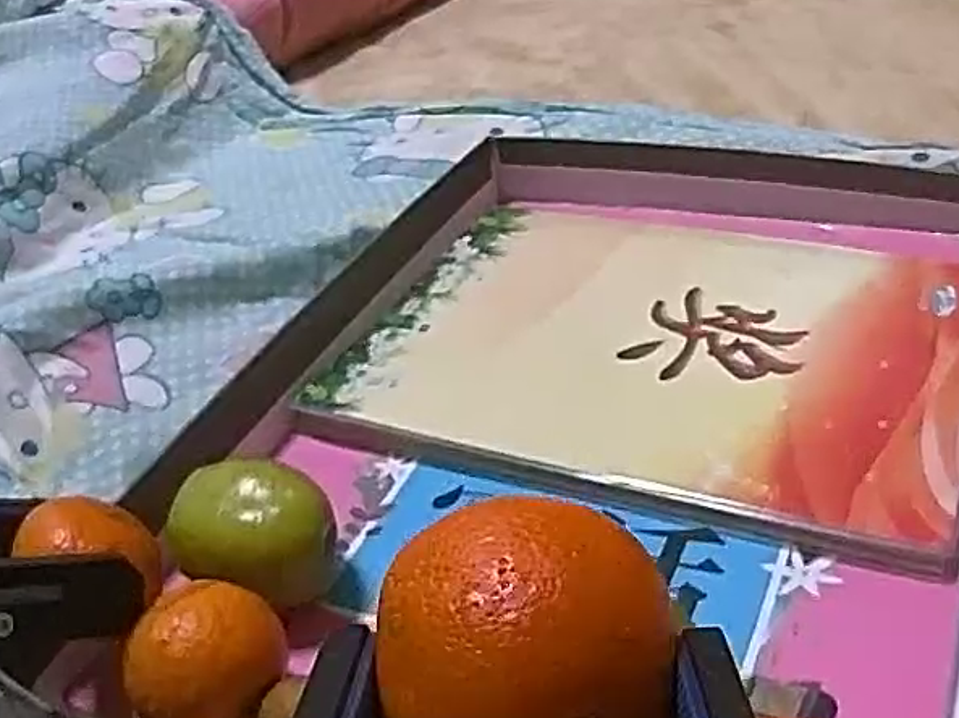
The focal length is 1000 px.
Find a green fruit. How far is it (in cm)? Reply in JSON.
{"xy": [251, 519], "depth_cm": 23.9}
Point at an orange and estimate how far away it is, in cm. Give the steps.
Position in the image: (521, 621)
Edge pixels: (375, 658), (670, 658)
Size in the image = 670 - 375 = 295 px
Real size ~ 3.4 cm
Distance from the camera = focal length * real size / size in the image = 1000 * 3.4 / 295 = 11.5 cm
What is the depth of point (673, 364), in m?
0.307
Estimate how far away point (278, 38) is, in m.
0.614
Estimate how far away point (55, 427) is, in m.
0.319
